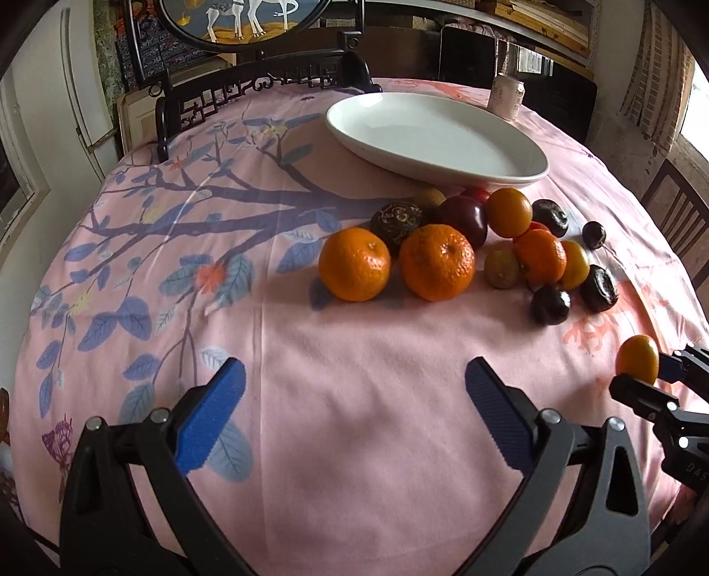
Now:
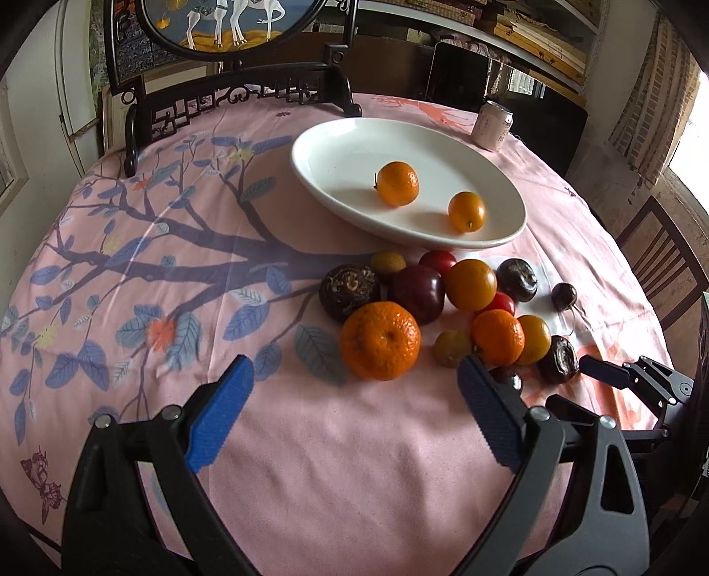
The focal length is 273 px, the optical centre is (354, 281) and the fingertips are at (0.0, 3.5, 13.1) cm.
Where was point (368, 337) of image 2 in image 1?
[431, 250]
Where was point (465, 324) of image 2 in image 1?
[509, 246]
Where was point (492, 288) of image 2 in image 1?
[529, 215]
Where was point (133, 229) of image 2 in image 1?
[173, 199]
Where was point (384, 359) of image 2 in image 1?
[448, 270]
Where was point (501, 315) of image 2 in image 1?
[542, 232]
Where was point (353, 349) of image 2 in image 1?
[417, 263]
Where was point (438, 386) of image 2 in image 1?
[491, 308]
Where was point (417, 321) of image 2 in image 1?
[469, 241]
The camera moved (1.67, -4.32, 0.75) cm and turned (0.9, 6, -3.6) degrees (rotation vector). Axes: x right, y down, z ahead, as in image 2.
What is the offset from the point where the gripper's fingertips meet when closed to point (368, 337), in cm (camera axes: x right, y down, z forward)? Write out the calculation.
In image 1: (431, 250)
Lens distortion: small
With the camera's turn undone = (431, 250) rotated by (-0.9, -6, 3.6) degrees = (402, 259)
Parallax in y = 259 − 337 = -78 px
Pixels from centre = 259 − 281 = -22 px
Depth = (focal length × move down − pixels from centre × move ahead) ÷ parallax = (273 × (-4.32) − (-22) × 0.75) ÷ (-78) = (-1179.36 − (-16.5)) ÷ (-78) = -1162.86 ÷ (-78) = 14.9 cm
Right of the camera = (x − centre x) × depth ÷ focal length = (368 − 354) × 14.9 ÷ 273 = 0.8 cm
Down from the camera = (y − centre y) × depth ÷ focal length = (337 − 281) × 14.9 ÷ 273 = 3.1 cm
Offset = (right, down, depth) − fingertips = (0.8, 3.1, 14.9) − (0.0, 3.5, 13.1) = (0.8, -0.4, 1.8) cm
Between the fingers? no
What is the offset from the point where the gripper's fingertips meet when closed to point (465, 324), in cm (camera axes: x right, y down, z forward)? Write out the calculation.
In image 1: (509, 246)
Lens distortion: too large to triangulate
Estimated depth ≈ 19.0 cm
Right of the camera ≈ 8.3 cm
Down from the camera ≈ 3.2 cm
Offset = (right, down, depth) − fingertips = (8.3, 3.2, 19.0) − (0.0, 3.5, 13.1) = (8.3, -0.3, 5.9) cm
Between the fingers? no
